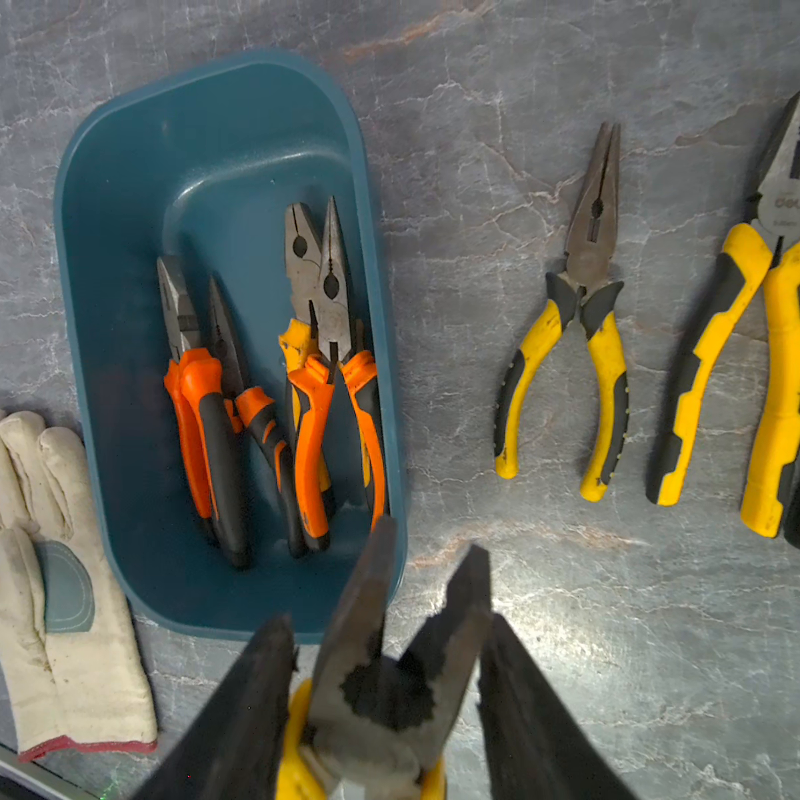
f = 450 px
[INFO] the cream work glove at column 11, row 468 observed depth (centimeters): 32.3
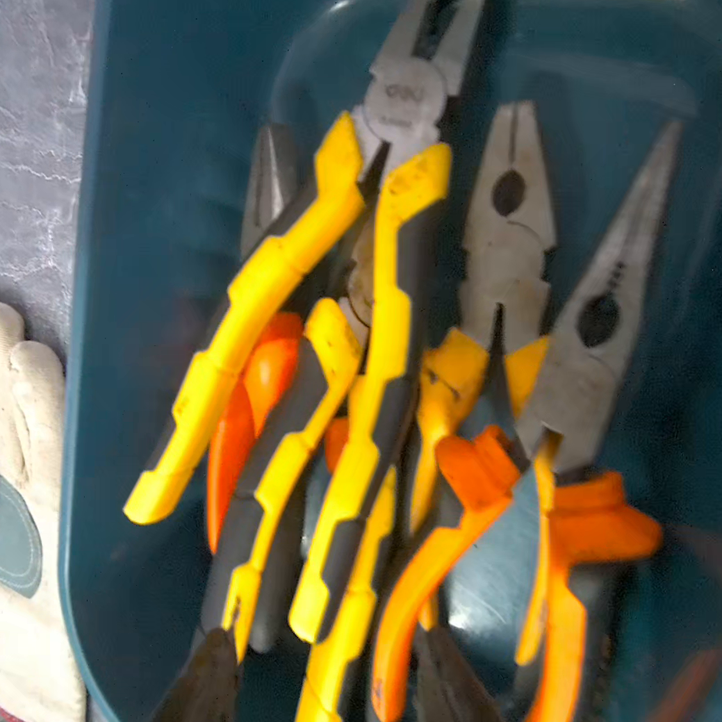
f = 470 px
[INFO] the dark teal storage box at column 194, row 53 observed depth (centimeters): 12.7
